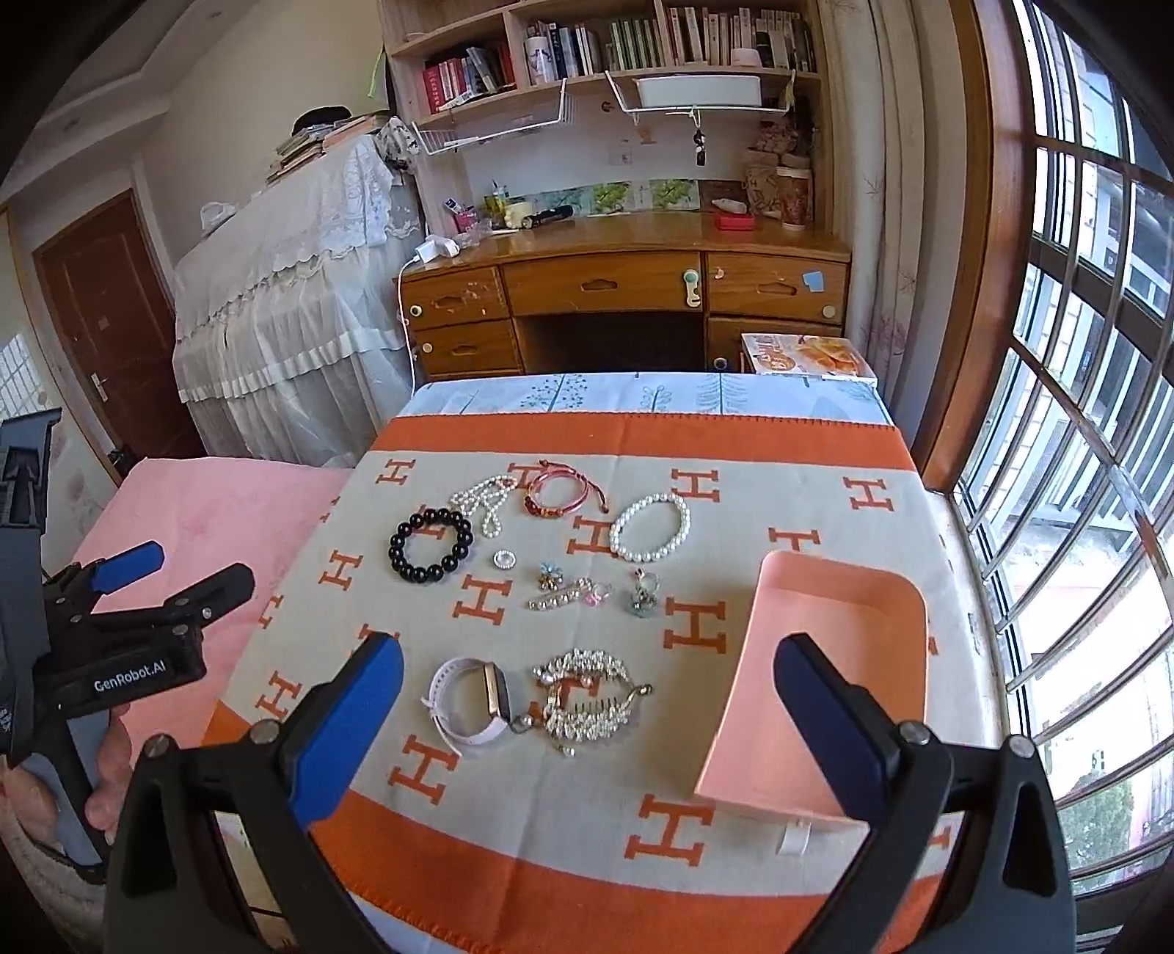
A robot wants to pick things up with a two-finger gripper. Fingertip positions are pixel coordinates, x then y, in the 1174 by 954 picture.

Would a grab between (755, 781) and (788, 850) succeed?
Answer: Yes

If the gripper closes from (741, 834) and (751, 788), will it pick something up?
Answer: Yes

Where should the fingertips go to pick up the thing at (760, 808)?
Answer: [[672, 804], [730, 776]]

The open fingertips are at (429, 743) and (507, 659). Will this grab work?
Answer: Yes

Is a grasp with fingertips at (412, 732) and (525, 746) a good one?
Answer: No

